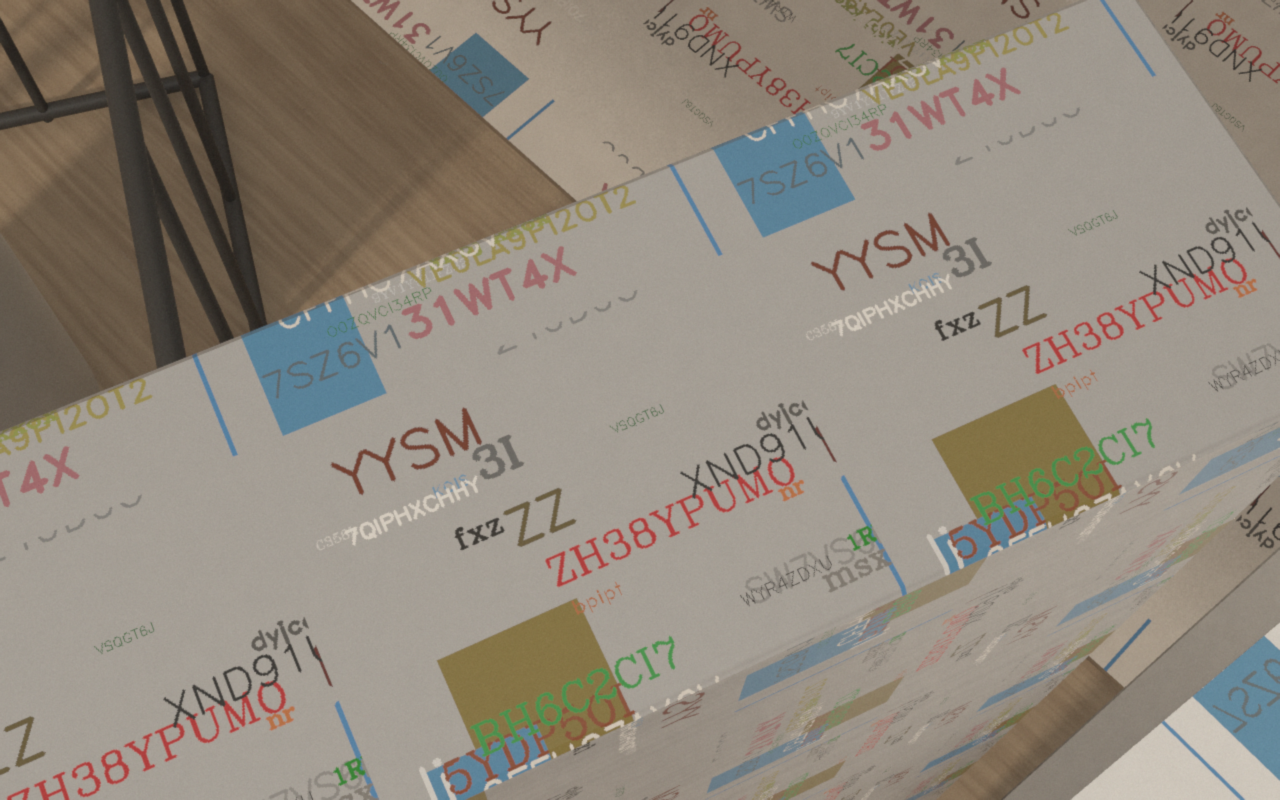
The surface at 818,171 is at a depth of 8in.
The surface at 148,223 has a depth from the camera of 12in.
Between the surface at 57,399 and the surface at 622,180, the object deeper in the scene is the surface at 622,180.
